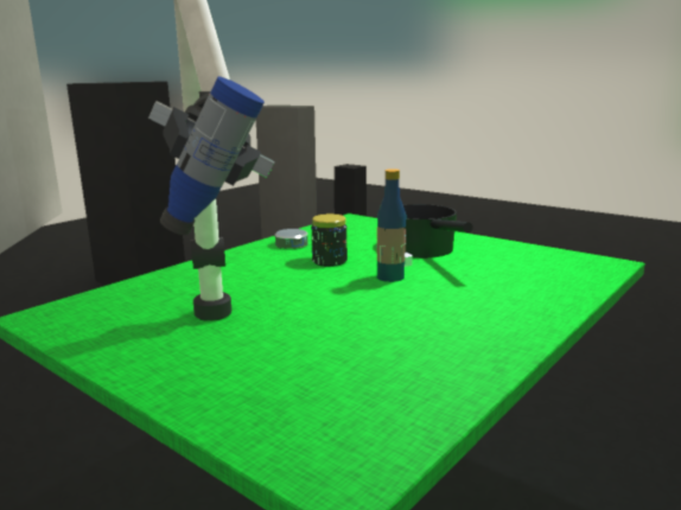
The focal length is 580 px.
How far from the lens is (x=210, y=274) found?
102.3cm

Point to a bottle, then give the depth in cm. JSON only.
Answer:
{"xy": [390, 231], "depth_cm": 119.7}

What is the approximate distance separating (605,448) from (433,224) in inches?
48.54

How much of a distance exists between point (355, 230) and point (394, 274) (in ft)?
1.43

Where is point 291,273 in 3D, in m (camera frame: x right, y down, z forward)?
(-0.110, 0.041, 1.289)

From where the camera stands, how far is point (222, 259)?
1.01 metres

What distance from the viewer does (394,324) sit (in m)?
1.02

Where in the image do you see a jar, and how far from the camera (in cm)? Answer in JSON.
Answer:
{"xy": [329, 240], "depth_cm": 130.6}

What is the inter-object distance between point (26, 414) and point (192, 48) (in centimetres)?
200.2

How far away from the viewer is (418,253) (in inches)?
54.47

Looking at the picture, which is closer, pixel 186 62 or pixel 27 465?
pixel 186 62

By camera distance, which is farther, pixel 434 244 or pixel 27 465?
pixel 27 465

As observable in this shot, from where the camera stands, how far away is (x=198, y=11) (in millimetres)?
807

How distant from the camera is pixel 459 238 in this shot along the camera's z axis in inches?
60.87

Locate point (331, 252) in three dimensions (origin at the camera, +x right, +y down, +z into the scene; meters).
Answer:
(-0.021, -0.007, 1.315)

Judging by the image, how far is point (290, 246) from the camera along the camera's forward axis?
4.782 feet

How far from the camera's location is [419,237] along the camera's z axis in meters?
1.37

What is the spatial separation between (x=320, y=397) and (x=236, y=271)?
23.02 inches

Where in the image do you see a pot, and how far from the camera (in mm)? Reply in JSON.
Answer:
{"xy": [430, 233], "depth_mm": 1367}
